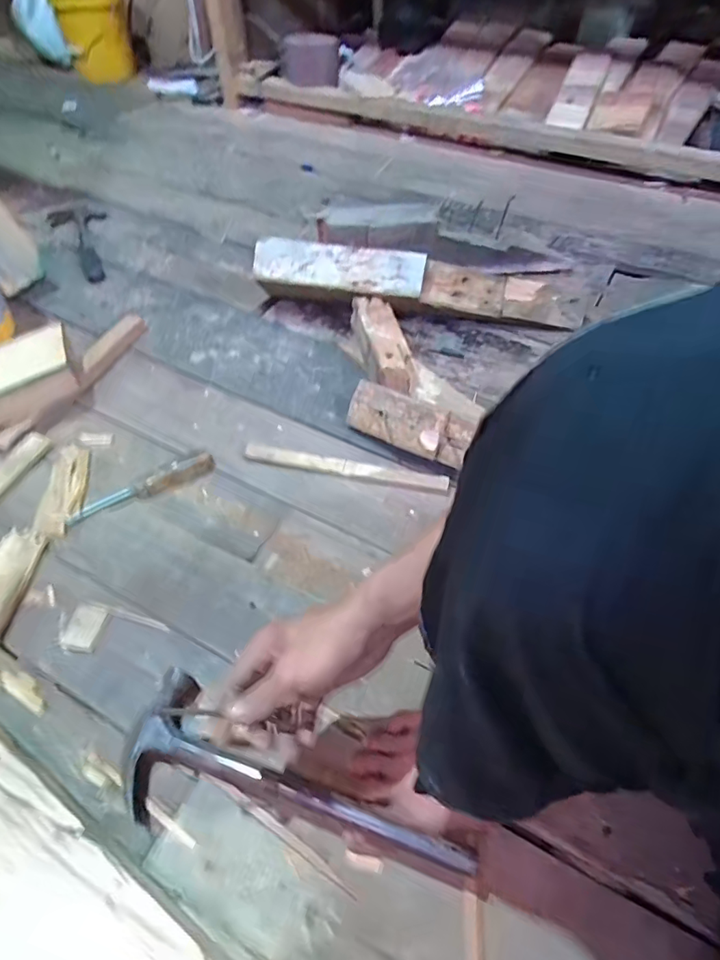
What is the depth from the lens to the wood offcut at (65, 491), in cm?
69.4
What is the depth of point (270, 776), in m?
0.444
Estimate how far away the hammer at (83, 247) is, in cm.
112.6
